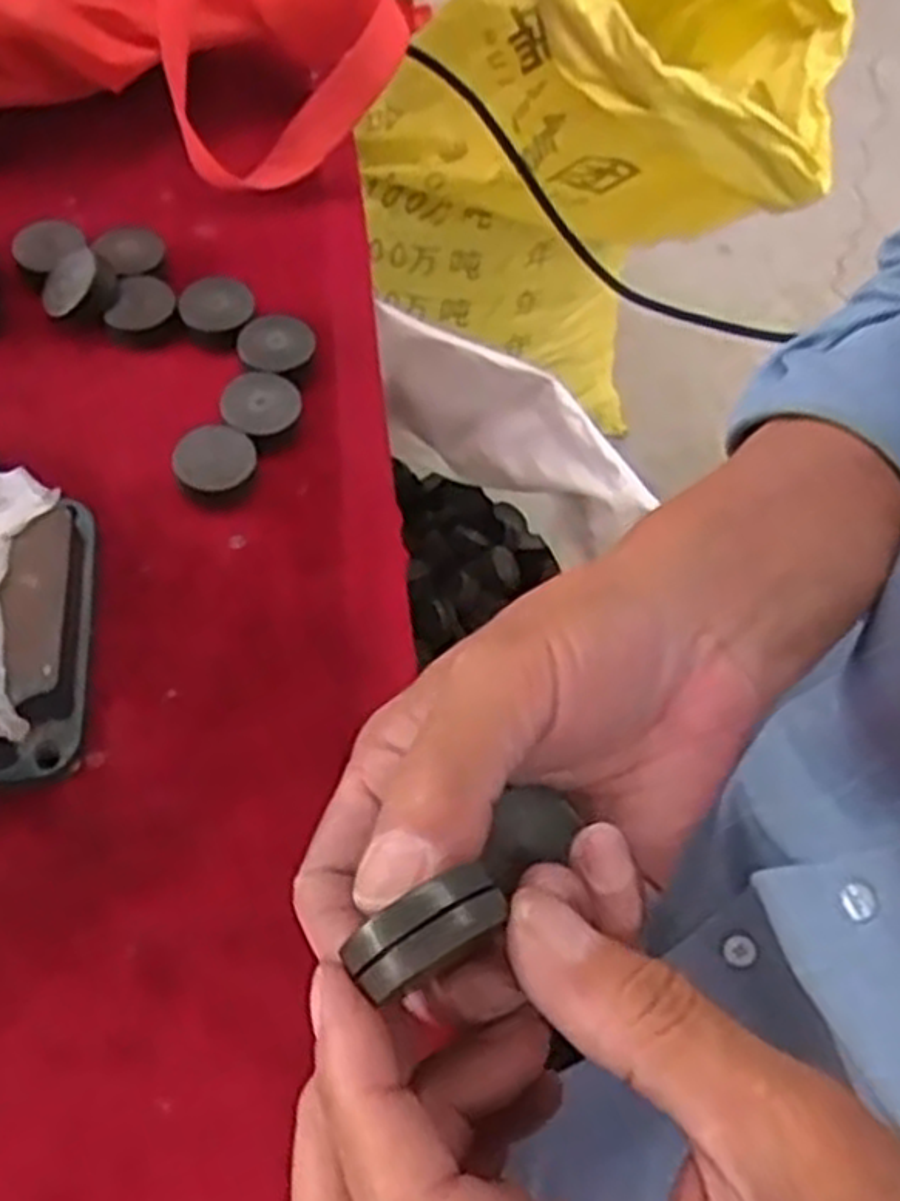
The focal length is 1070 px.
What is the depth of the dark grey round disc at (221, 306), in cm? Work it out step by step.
Edge pixels: (177, 306), (256, 306)
Physical size ~ 3.5 cm
Apparent size = 256 - 177 = 79 px
Distance from the camera = focal length * physical size / apparent size = 1070 * 3.5 / 79 = 47.4 cm
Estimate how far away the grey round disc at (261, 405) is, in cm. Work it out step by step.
Edge pixels: (219, 405), (302, 405)
Physical size ~ 3.5 cm
Apparent size = 302 - 219 = 83 px
Distance from the camera = focal length * physical size / apparent size = 1070 * 3.5 / 83 = 45.1 cm
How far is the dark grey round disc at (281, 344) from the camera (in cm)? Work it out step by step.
Edge pixels: (236, 344), (317, 344)
Physical size ~ 3.4 cm
Apparent size = 317 - 236 = 81 px
Distance from the camera = focal length * physical size / apparent size = 1070 * 3.4 / 81 = 44.9 cm
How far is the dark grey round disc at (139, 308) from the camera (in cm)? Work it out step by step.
Edge pixels: (104, 312), (175, 312)
Physical size ~ 3.1 cm
Apparent size = 175 - 104 = 71 px
Distance from the camera = focal length * physical size / apparent size = 1070 * 3.1 / 71 = 46.7 cm
